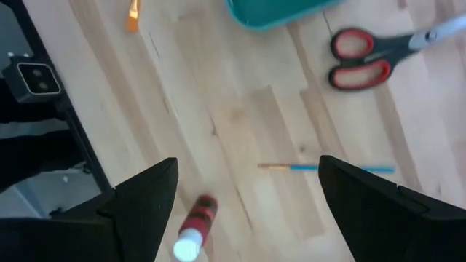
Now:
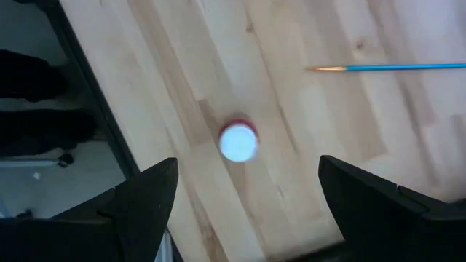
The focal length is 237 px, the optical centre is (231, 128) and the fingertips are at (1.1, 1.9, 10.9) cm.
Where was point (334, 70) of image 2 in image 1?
[281, 168]
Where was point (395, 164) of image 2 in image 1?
[330, 245]
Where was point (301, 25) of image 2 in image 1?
[256, 131]
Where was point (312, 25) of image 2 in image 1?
[264, 132]
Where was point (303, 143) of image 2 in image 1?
[257, 222]
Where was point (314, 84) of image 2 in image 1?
[266, 177]
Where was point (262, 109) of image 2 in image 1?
[224, 193]
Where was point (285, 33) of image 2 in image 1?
[242, 137]
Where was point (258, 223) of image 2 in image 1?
out of view
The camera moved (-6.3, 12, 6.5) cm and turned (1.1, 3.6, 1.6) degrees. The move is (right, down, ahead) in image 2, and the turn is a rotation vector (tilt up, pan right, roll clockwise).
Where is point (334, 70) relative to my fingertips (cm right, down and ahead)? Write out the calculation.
Same point in image 1: (281, 168)
Lens distortion: small
With the camera's turn undone = (281, 168) rotated by (-1.1, -3.6, -1.6) degrees = (267, 171)
Parallax in y = 171 − 70 = 101 px
Pixels from centre = 171 − 128 = 43 px
Depth = (focal length × move down − pixels from centre × move ahead) / parallax = (237 × 12 − 43 × 6.5) / 101 = (2844 − 279.5) / 101 = 2564.5 / 101 = 25.4 cm
Right of the camera ≈ 11.1 cm
Down from the camera ≈ -6.3 cm
From the fingertips = (right, down, depth) − fingertips = (11.1, -6.3, 25.4) − (1.1, 1.9, 10.9) = (10.0, -8.2, 14.5) cm
Would closing now pinch that exact spot? no
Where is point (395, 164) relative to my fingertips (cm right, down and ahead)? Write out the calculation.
Same point in image 1: (330, 245)
Lens distortion: small
With the camera's turn undone = (330, 245) rotated by (-1.1, -3.6, -1.6) degrees = (317, 245)
Parallax in y = 245 − 164 = 81 px
Pixels from centre = 245 − 128 = 117 px
Depth = (focal length × move down − pixels from centre × move ahead) / parallax = (237 × 12 − 117 × 6.5) / 81 = (2844 − 760.5) / 81 = 2083.5 / 81 = 25.7 cm
Right of the camera ≈ 18.0 cm
Down from the camera ≈ 3.9 cm
From the fingertips = (right, down, depth) − fingertips = (18.0, 3.9, 25.7) − (1.1, 1.9, 10.9) = (16.9, 2.0, 14.8) cm
Would closing now pinch that exact spot? no
